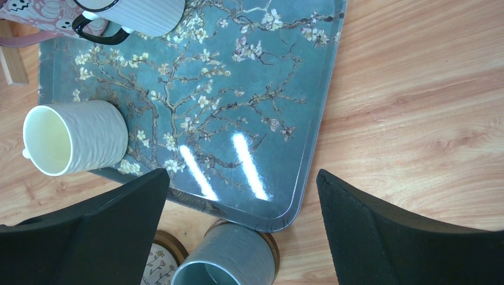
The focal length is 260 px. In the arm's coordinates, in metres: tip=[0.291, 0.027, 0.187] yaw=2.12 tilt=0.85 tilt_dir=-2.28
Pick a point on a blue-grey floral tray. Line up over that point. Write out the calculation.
Blue-grey floral tray: pixel (238, 89)
Spot straight below the gripper: (291, 148)
Gap right in the image ≈ -0.065 m
Gap up in the image ≈ 0.072 m
Image right, in the arm's axes = (cos(yaw), sin(yaw)) = (cos(2.12), sin(2.12)) = (-0.522, 0.853)
Image up, in the arm's axes = (-sin(yaw), cos(yaw)) = (-0.853, -0.522)
Move = gap right × image right + gap up × image up = -0.065 × (-0.522, 0.853) + 0.072 × (-0.853, -0.522) = (-0.027, -0.093) m
Goal = tip + move = (0.291, 0.027) + (-0.027, -0.093) = (0.264, -0.066) m
Length of the move = √((-0.027)² + (-0.093)²) = 0.097 m
Lined up before the move (within 0.02 m)? 0.097 ≥ 0.02, so no
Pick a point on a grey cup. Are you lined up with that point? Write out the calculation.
Grey cup: pixel (229, 261)
Spot straight below the gripper: (291, 148)
Gap right in the image ≈ -0.048 m
Gap up in the image ≈ -0.110 m
Image right, in the arm's axes = (cos(yaw), sin(yaw)) = (cos(2.12), sin(2.12)) = (-0.522, 0.853)
Image up, in the arm's axes = (-sin(yaw), cos(yaw)) = (-0.853, -0.522)
Move = gap right × image right + gap up × image up = -0.048 × (-0.522, 0.853) + (-0.110) × (-0.853, -0.522) = (0.119, 0.016) m
Goal = tip + move = (0.291, 0.027) + (0.119, 0.016) = (0.410, 0.043) m
Length of the move = √(0.119² + 0.016²) = 0.120 m
Lined up (within 0.02 m)? 0.120 ≥ 0.02, so no
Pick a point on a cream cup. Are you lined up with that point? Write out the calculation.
Cream cup: pixel (71, 145)
Spot straight below the gripper: (291, 148)
Gap right in the image ≈ -0.245 m
Gap up in the image ≈ 0.004 m
Image right, in the arm's axes = (cos(yaw), sin(yaw)) = (cos(2.12), sin(2.12)) = (-0.522, 0.853)
Image up, in the arm's axes = (-sin(yaw), cos(yaw)) = (-0.853, -0.522)
Move = gap right × image right + gap up × image up = -0.245 × (-0.522, 0.853) + 0.004 × (-0.853, -0.522) = (0.124, -0.211) m
Goal = tip + move = (0.291, 0.027) + (0.124, -0.211) = (0.415, -0.184) m
Length of the move = √(0.124² + (-0.211)²) = 0.245 m
Lined up (within 0.02 m)? 0.245 ≥ 0.02, so no
